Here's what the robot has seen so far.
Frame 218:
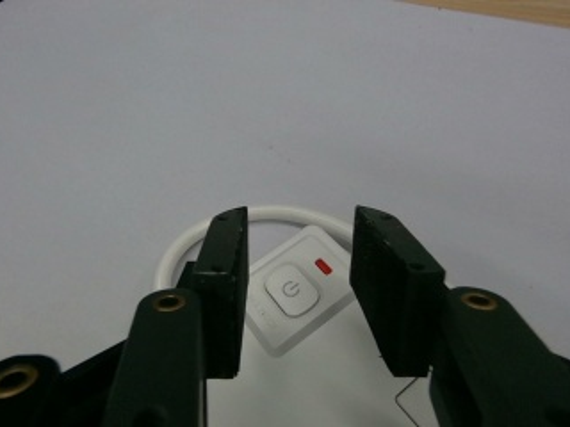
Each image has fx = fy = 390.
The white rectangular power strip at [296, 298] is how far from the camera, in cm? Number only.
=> 12.6
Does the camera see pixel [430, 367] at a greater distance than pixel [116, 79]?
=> no
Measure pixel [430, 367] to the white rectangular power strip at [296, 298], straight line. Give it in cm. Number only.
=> 5.7
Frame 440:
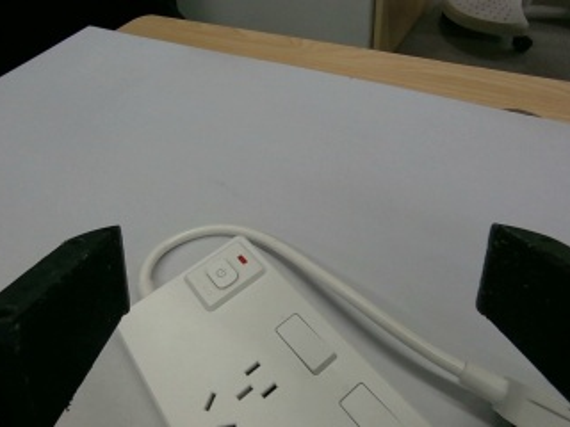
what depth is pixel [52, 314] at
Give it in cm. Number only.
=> 6.4
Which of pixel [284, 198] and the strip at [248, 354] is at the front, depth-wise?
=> strip at [248, 354]
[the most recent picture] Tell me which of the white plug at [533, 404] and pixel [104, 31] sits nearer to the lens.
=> white plug at [533, 404]
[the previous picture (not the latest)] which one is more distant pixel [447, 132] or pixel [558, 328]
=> pixel [447, 132]
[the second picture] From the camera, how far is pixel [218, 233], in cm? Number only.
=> 25.8
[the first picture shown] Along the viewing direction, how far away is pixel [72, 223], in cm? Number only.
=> 19.0
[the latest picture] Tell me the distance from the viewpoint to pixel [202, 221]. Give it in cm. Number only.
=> 27.1
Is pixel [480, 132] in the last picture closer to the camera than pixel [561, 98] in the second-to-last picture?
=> no
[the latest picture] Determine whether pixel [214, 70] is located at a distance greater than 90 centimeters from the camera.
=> no
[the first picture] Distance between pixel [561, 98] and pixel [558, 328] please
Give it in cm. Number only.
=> 13.5
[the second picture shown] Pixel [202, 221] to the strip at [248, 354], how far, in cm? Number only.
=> 11.7
